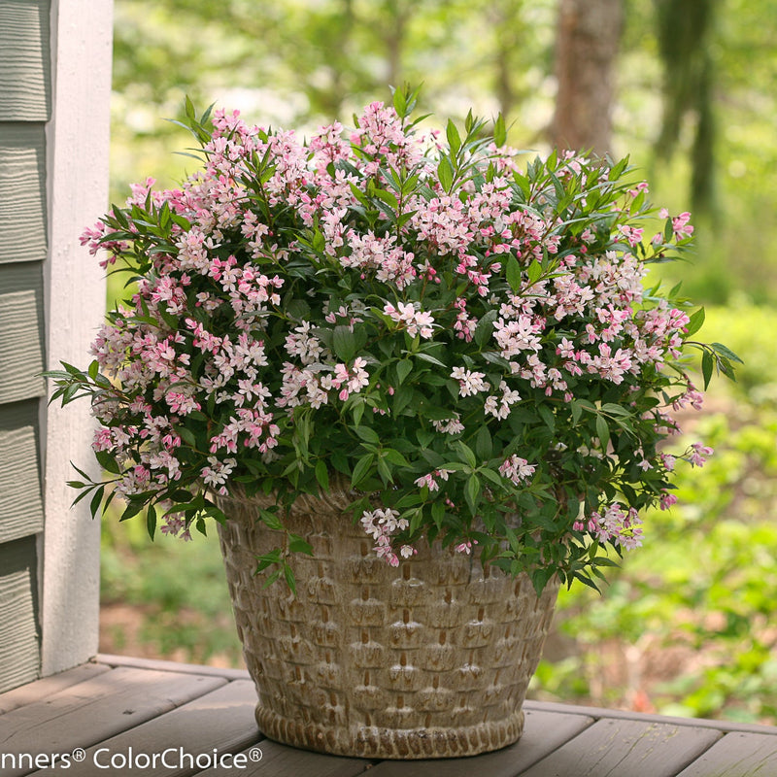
Q: How far away does the flowering shrub sit from the point where this was shot?
A: 4.5ft
Q: Estimate the camera's range to the basket weave planter at pixel x=380, y=642.
A: 4.8ft
Q: Determine whether the surface at x=60, y=584 is positioned farther from the camera than the surface at x=220, y=327.
A: yes
Q: Find the depth of the surface at x=34, y=203.
A: 5.6ft
